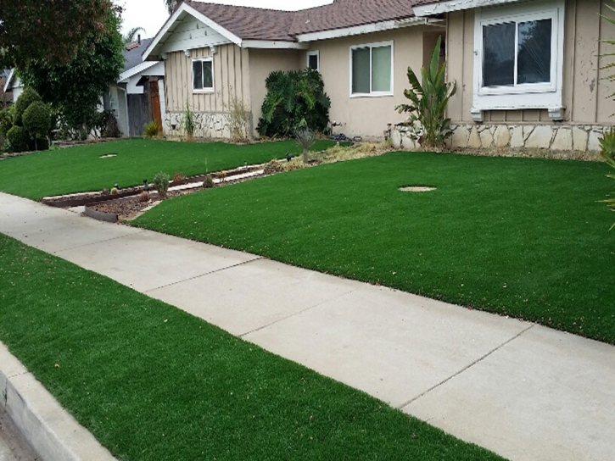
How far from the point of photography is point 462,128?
49.8 ft

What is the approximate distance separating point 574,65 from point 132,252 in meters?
9.46

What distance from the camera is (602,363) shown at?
4.60 m

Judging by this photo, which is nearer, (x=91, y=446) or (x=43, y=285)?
(x=91, y=446)

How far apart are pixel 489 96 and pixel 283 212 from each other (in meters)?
6.87

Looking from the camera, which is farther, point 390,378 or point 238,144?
point 238,144

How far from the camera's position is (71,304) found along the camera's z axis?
6.40 metres

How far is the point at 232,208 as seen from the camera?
10.7 metres

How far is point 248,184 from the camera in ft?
42.6

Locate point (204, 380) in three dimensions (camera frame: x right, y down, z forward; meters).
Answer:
(-0.73, 1.07, 4.55)

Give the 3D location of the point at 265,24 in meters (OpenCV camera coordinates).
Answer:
(-1.46, -7.25, 22.58)

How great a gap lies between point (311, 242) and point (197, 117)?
17681mm

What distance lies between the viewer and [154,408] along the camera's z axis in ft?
13.9

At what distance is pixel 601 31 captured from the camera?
12477 mm

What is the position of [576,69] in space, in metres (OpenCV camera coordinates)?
(5.39, -3.22, 12.89)

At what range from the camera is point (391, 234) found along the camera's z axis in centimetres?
809

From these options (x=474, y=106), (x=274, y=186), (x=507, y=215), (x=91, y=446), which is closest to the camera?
(x=91, y=446)

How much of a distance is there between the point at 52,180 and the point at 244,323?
40.1ft

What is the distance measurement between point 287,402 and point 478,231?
4.37 meters

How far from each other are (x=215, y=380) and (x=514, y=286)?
304 centimetres

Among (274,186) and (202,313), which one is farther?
(274,186)

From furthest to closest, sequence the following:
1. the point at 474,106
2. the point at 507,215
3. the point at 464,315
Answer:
the point at 474,106
the point at 507,215
the point at 464,315

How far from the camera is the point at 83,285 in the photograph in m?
7.11
